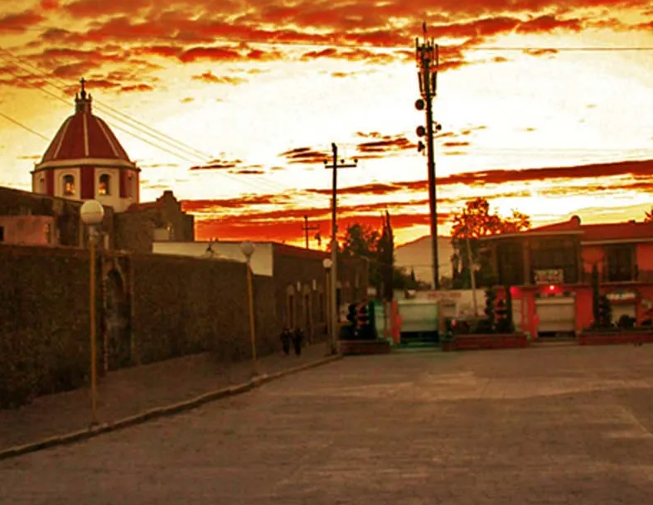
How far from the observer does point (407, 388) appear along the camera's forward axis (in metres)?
28.3

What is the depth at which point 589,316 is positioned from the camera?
239 feet

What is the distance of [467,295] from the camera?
60609mm

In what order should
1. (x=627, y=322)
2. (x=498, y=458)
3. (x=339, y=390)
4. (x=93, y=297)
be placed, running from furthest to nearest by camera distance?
(x=627, y=322), (x=339, y=390), (x=93, y=297), (x=498, y=458)

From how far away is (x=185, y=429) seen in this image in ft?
64.5

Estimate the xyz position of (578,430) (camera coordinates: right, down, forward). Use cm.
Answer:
(344, 243, 1777)

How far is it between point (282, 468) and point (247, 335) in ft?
105

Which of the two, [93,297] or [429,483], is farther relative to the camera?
[93,297]

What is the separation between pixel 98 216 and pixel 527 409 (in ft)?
25.9

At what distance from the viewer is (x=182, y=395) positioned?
2606cm

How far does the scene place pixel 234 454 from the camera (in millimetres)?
15707

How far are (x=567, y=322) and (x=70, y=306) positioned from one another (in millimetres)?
46963

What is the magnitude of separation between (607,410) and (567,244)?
52698mm

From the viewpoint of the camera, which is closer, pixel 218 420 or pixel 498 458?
pixel 498 458

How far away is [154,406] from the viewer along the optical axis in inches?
909

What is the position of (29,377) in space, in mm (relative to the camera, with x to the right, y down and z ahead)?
(-5525, 2333, 23455)

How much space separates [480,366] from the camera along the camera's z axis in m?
37.6

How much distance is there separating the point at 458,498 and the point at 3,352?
1278 cm

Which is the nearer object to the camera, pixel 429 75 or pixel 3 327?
pixel 3 327

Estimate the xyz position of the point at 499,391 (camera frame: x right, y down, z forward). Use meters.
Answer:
(3.50, 2.82, 26.26)

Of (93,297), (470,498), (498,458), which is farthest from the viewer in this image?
(93,297)

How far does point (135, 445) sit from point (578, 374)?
17.3m

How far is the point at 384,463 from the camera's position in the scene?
1436 cm
